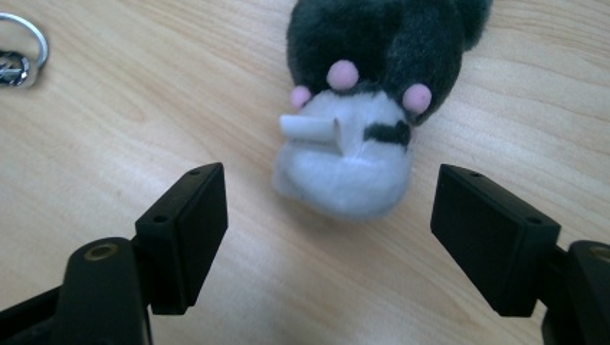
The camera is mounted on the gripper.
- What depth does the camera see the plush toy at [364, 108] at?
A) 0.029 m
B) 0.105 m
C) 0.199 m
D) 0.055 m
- B)
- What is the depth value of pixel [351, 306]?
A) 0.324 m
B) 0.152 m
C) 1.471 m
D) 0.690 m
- B)
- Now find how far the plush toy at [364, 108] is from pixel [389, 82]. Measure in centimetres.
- 1.4 cm
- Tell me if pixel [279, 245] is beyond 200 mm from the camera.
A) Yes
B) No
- B)
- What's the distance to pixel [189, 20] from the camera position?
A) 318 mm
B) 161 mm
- B)
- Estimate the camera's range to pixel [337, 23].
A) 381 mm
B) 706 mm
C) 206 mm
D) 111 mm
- D)
